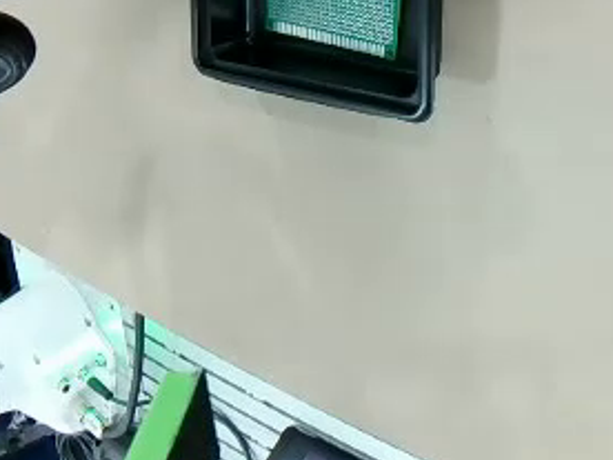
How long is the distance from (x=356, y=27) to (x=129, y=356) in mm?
624

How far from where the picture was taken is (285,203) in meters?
0.432

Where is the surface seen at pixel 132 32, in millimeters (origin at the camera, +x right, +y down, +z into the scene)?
(-109, -119, 470)

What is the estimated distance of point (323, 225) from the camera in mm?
418

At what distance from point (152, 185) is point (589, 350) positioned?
297 mm

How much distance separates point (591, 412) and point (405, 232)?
0.124 m

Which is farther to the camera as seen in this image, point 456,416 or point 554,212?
point 456,416

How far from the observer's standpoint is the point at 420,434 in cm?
42.7

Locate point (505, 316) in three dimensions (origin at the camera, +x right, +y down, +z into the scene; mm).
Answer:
(91, 41, 360)

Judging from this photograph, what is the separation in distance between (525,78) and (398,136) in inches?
2.90

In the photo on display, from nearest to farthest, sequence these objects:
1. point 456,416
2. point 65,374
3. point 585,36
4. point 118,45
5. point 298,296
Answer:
point 585,36 < point 456,416 < point 298,296 < point 118,45 < point 65,374

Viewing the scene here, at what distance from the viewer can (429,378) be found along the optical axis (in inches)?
16.06

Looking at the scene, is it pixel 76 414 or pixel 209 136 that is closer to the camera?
pixel 209 136

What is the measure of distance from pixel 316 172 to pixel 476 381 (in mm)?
133

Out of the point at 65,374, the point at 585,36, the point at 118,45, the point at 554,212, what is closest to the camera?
the point at 585,36

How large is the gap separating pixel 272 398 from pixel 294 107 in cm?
42.0

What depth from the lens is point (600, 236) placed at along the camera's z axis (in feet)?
1.026

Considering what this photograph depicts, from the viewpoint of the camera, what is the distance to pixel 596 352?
1.095 ft

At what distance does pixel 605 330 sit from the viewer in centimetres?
32.6

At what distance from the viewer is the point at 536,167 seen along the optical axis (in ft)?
1.056

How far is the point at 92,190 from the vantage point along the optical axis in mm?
565

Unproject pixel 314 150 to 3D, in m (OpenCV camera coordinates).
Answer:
(0.004, -0.040, 0.404)

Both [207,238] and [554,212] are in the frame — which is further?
[207,238]
